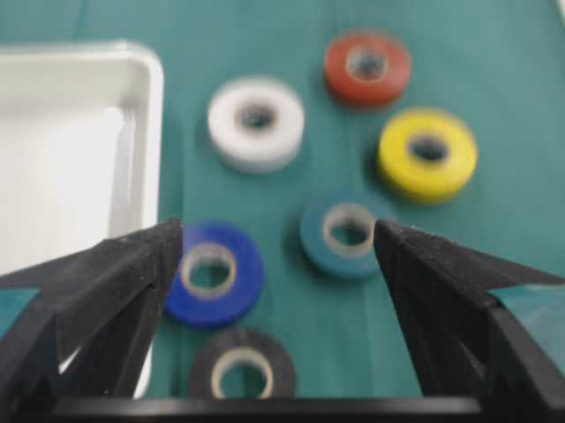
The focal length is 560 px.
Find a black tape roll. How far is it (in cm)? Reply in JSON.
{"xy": [234, 347], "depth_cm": 35.2}
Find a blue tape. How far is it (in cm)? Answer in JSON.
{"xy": [199, 312], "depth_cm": 36.5}
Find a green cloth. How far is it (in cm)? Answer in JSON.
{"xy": [489, 57], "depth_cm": 51.5}
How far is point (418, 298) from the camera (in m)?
0.134
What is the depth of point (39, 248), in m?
0.398
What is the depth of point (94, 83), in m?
0.451
